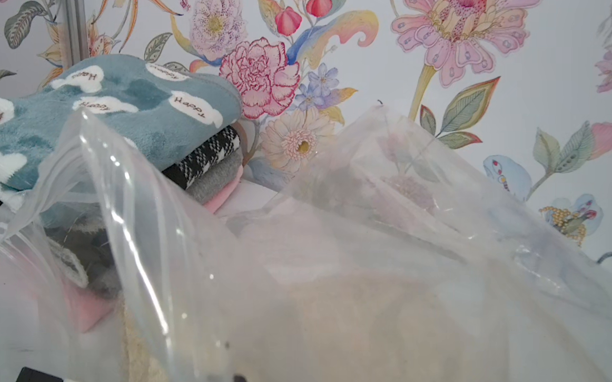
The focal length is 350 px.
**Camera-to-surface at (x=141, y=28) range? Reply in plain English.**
Roughly 26.0 inches.

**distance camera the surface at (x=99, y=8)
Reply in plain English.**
26.7 inches.

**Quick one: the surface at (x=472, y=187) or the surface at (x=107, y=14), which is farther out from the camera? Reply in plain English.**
The surface at (x=107, y=14) is further.

